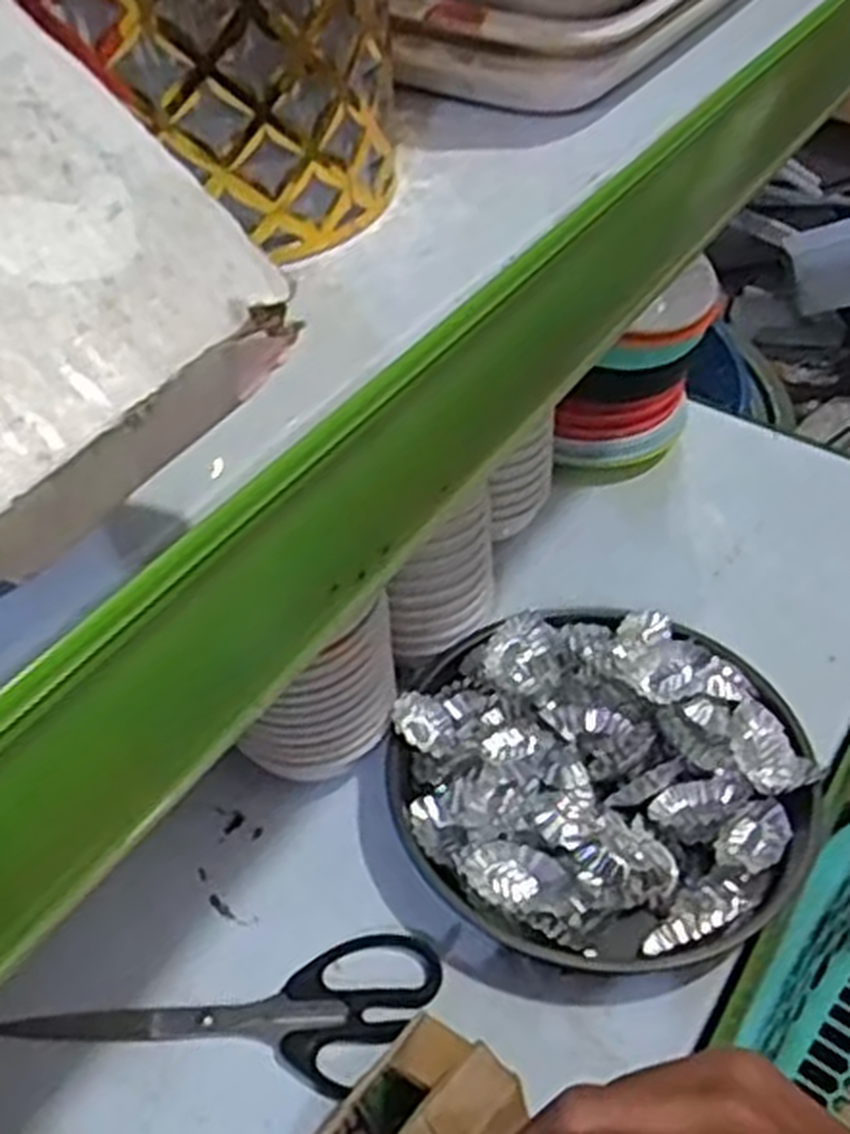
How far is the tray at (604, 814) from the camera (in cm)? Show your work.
Endpoints: (390, 791), (821, 791)
True size: about 22.2 cm
Size in pixels = 821 - 390 = 431 px
Focal length: about 1090 px
Depth = focal length * true size / size in pixels = 1090 * 22.2 / 431 = 56.1 cm
